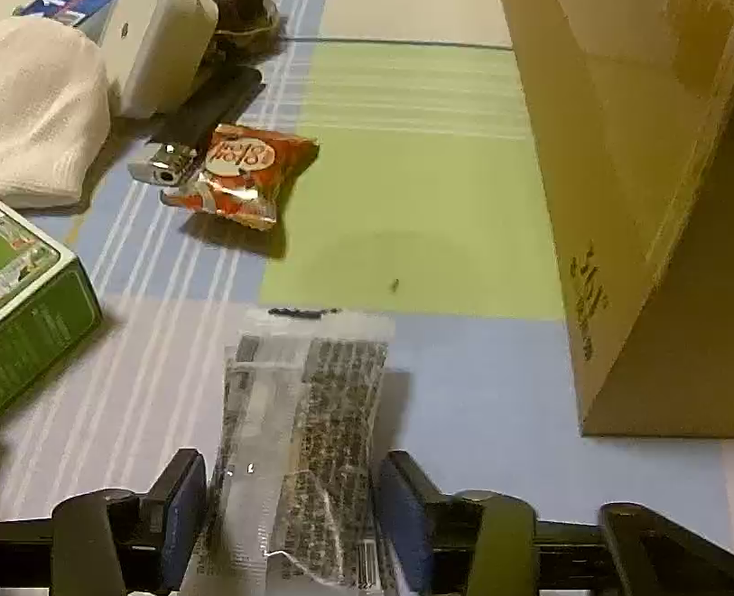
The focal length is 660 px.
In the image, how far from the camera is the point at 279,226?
239 millimetres

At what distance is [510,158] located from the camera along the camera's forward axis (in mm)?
269

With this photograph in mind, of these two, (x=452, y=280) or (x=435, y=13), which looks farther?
(x=435, y=13)

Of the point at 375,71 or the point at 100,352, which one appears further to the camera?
the point at 375,71

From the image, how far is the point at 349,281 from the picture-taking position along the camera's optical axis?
22.2 cm

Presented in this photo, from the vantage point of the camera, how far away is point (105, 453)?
17.7 cm

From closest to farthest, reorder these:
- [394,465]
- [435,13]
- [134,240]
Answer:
[394,465], [134,240], [435,13]

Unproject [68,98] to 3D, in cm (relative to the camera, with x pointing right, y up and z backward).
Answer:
(-11.7, 8.0, -24.2)

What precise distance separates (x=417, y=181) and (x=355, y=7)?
0.15m

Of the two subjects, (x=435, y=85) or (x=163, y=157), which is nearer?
(x=163, y=157)

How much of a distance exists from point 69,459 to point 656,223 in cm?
16.3

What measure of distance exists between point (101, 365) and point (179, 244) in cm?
5.5

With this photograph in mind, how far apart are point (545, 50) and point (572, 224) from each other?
8.3 centimetres

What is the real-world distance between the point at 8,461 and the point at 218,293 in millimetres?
86

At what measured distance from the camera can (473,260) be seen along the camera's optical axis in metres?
0.23

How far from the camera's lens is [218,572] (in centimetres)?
12.8

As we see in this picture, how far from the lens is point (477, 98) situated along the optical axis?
0.30 m

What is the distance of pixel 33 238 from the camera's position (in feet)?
0.62

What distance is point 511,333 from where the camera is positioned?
0.21 meters

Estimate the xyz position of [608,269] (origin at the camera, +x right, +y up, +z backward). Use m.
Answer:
(0.064, 0.007, -0.169)

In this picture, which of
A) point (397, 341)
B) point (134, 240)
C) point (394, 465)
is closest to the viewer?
point (394, 465)

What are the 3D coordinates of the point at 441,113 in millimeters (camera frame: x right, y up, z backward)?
(33, 81, -288)

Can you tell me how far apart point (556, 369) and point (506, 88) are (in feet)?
0.52
